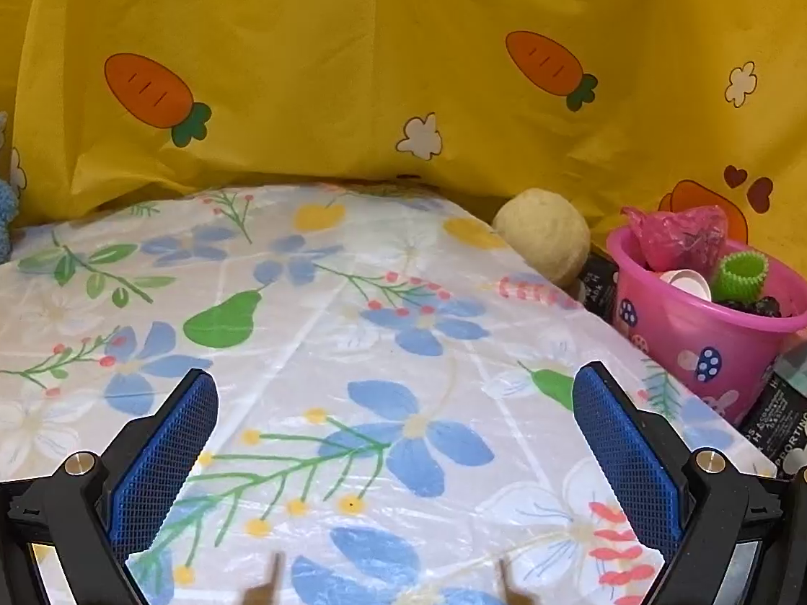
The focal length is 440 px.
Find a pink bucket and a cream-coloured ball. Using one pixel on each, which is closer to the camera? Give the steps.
Pink bucket: pixel (703, 338), depth ~ 28.5 cm
Cream-coloured ball: pixel (541, 235), depth ~ 54.8 cm
Depths: 28.5 < 54.8
Closer to the camera: pink bucket
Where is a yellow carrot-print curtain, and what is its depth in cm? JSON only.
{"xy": [401, 6], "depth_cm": 44.0}
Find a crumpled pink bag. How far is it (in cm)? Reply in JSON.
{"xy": [678, 235], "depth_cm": 34.6}
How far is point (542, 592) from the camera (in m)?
0.158
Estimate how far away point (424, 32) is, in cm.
48.6
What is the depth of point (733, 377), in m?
0.280
